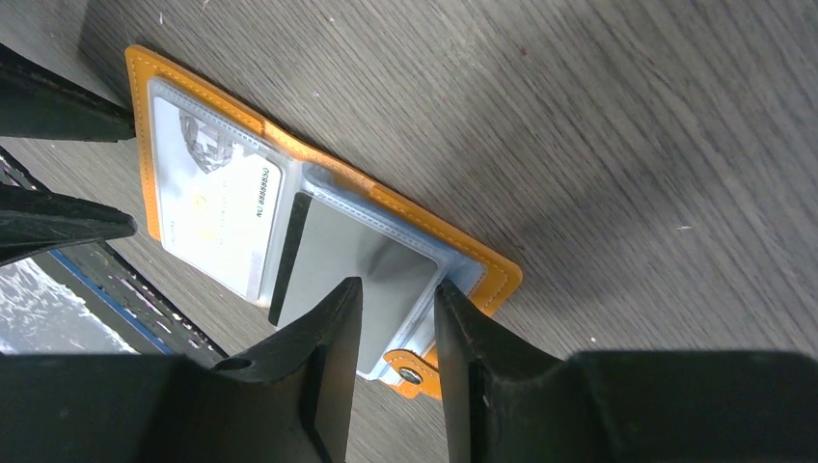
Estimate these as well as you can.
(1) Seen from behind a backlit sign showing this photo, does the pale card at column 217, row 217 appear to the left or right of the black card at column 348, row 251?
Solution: right
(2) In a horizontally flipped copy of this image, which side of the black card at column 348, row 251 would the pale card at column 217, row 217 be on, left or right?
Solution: right
